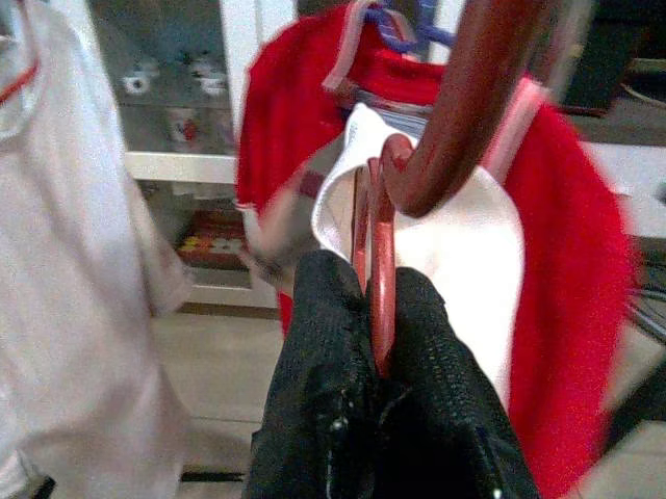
Question: How far away does point (82, 87) sit from the point where this was shot?
Answer: 392 mm

Question: How far away does the red hook at pixel (458, 115) sit from the point where this was shot?
Answer: 50 mm

Question: How far away does point (542, 134) sit from the point where this was shot?
Answer: 249 mm

Question: How far away does point (603, 343) sit from the point where this was shot?
Answer: 249 mm

Question: How far away does point (590, 378) sit from the point where this was shot?
Answer: 260 mm

Question: How far away does point (107, 233) sit from the point where this was shot?
Answer: 406 mm

Question: What is the distance between the camera and point (587, 420)?
Answer: 265 mm

Question: What is the depth value of point (176, 298)?
Answer: 528 mm

